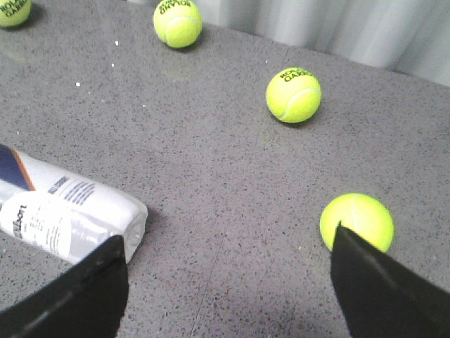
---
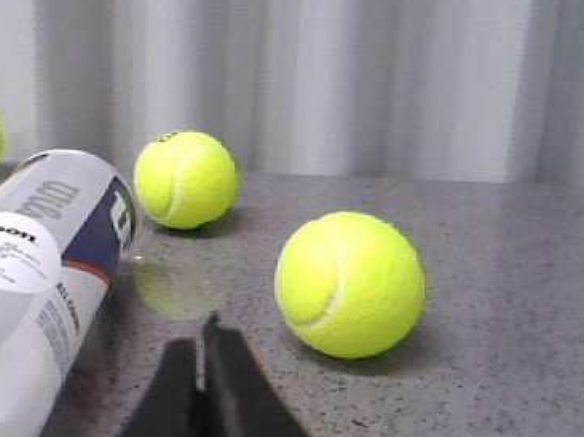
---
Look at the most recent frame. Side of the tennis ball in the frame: left.
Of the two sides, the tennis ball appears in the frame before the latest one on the right.
